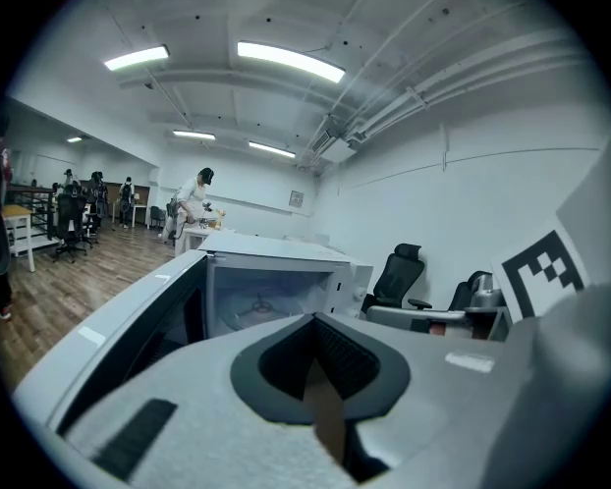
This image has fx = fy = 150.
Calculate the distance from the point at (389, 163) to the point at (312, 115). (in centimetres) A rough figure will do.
From the point at (389, 163) to the point at (312, 115) it is 197 cm.

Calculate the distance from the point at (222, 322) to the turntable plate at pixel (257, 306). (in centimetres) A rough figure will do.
From the point at (222, 322) to the turntable plate at pixel (257, 306) it is 13 cm.

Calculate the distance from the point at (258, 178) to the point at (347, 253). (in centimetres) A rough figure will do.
From the point at (258, 178) to the point at (347, 253) it is 380 cm.

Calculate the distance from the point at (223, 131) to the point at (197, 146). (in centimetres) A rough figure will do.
From the point at (223, 131) to the point at (197, 146) it is 134 cm.

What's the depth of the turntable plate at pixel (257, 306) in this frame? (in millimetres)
The camera sees the turntable plate at pixel (257, 306) at a depth of 447 mm.

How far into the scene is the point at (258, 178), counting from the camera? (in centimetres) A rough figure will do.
From the viewpoint of this photo, the point at (258, 178) is 462 cm away.

